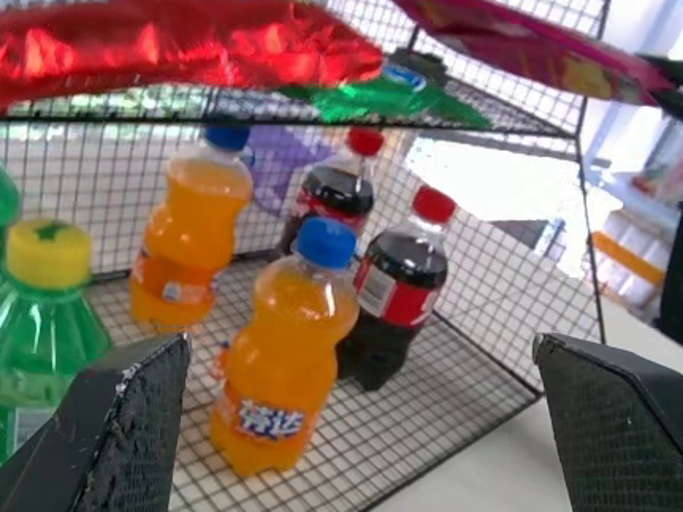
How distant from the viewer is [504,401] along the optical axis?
1.686 ft

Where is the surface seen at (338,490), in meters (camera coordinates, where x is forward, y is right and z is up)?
(0.378, -0.002, -0.146)

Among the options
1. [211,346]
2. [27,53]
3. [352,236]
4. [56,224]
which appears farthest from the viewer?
[211,346]

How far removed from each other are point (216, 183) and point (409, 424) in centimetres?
22.4

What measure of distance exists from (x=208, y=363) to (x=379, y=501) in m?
0.149

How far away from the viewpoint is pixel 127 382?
0.240 feet

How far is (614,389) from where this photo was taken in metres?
0.080

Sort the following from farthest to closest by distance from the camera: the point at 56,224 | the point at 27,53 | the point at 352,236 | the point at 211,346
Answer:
the point at 211,346, the point at 352,236, the point at 56,224, the point at 27,53

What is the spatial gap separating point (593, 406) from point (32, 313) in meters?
0.199

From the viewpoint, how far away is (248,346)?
0.325 m

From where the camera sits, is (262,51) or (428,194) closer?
(262,51)

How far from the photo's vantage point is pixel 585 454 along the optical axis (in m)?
0.087

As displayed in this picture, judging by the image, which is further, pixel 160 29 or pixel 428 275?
pixel 428 275

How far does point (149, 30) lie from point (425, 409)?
36.8cm

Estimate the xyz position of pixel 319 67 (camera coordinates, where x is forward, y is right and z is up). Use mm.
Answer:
(204, -7, 60)

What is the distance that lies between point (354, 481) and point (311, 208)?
7.62 inches

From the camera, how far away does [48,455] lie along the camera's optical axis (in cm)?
6.1

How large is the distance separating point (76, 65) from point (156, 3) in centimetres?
3.4

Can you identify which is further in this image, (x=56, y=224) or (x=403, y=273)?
(x=403, y=273)

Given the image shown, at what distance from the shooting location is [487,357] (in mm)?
562

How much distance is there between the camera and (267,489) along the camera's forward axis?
0.360 m

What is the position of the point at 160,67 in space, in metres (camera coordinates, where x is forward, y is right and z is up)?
(0.175, -0.051, 0.053)

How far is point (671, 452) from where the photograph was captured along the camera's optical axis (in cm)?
6.8
